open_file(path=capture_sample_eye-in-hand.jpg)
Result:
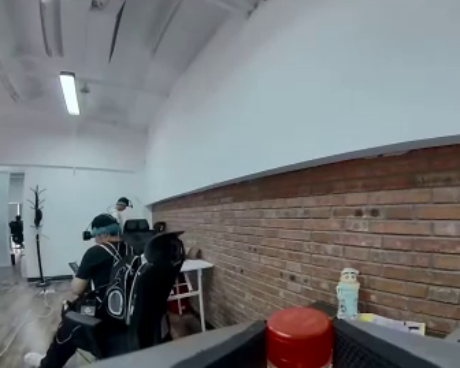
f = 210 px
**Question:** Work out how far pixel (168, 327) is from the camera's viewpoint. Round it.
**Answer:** Roughly 1.2 m.

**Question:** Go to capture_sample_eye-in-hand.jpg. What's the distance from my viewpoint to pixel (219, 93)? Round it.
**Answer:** The camera is 1.8 m from pixel (219, 93).

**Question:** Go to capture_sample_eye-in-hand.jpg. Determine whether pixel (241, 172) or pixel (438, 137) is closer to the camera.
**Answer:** Closer: pixel (438, 137)

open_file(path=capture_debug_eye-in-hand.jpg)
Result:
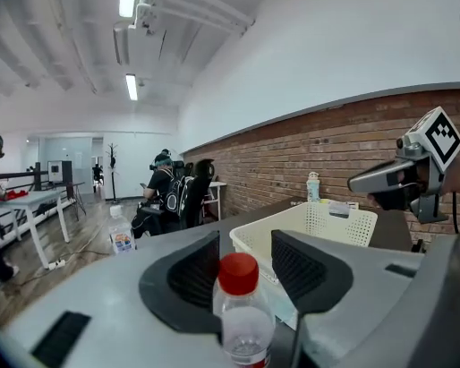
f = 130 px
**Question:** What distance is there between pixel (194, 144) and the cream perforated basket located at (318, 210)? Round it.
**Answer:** Just about 2.9 m.

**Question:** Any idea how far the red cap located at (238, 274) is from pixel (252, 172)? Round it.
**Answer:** The distance is about 1.5 m.

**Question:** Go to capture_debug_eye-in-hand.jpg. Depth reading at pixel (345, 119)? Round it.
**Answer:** Roughly 0.6 m.

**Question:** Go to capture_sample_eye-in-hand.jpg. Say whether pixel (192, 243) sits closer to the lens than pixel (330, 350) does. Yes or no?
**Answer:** no

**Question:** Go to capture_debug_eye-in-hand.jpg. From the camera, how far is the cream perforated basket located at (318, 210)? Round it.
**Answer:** About 0.4 m.

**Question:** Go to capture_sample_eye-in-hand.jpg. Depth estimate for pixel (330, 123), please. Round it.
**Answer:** About 0.8 m.

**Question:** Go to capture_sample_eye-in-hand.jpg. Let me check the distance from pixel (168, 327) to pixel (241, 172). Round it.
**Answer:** That's roughly 1.1 m.

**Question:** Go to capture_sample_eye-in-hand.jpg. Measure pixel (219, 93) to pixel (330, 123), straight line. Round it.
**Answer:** roughly 1.2 m

